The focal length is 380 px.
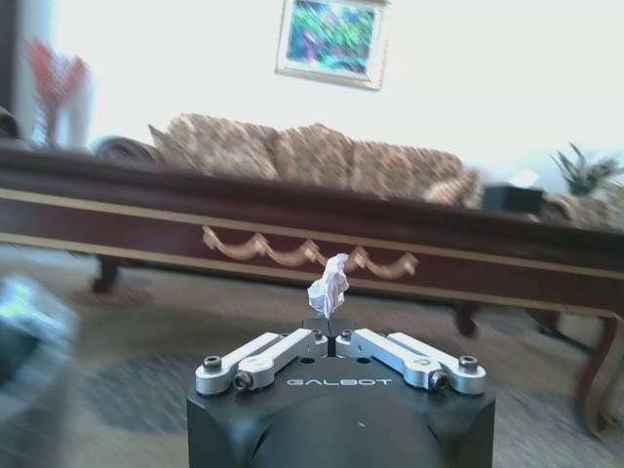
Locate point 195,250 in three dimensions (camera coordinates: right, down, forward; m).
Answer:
(-0.239, 0.029, 0.814)

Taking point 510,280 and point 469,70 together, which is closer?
point 510,280

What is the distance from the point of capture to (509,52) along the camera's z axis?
283.8 cm

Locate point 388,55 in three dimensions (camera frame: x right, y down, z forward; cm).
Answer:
(59.8, -134.0, 280.4)

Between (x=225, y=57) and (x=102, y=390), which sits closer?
(x=102, y=390)

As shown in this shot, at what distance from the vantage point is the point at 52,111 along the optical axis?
256.6 cm

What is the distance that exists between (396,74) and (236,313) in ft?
7.266

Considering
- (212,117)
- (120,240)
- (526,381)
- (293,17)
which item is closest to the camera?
(120,240)

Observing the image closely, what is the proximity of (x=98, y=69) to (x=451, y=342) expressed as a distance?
9.485 feet

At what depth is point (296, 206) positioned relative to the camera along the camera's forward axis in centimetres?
80.3

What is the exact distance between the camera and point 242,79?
9.105 ft

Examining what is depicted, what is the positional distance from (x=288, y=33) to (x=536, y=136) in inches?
79.71

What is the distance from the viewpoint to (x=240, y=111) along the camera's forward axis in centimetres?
280.0

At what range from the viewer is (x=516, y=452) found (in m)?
0.812

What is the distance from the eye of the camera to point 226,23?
2.728 m

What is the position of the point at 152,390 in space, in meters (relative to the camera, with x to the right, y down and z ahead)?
(-0.354, 0.352, 0.867)

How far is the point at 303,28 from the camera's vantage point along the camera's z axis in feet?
9.021

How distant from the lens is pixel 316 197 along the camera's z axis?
31.06 inches

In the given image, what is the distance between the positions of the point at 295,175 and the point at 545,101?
2026 millimetres

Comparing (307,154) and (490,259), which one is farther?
(307,154)

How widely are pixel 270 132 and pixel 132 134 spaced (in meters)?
1.045

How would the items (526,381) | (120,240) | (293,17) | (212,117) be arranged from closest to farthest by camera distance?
(120,240) < (526,381) < (212,117) < (293,17)

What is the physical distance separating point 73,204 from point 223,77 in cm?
226.6
